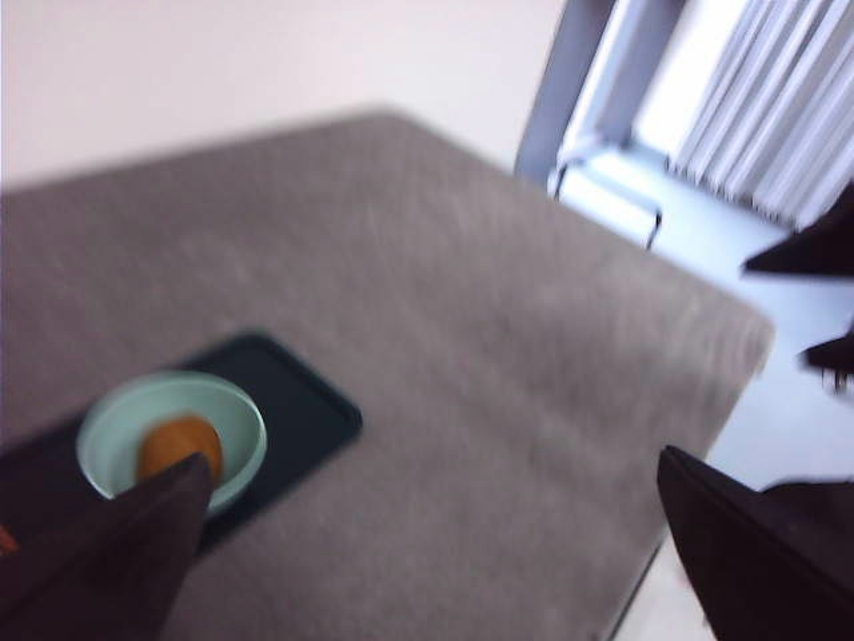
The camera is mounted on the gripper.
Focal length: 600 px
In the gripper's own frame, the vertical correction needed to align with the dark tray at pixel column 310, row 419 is 8.0 inches down.
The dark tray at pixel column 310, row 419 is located 17.4 inches from the end effector's fingertips.
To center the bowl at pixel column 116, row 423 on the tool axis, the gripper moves 9.5 inches left and 6.3 inches down.
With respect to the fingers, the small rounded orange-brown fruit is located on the left.
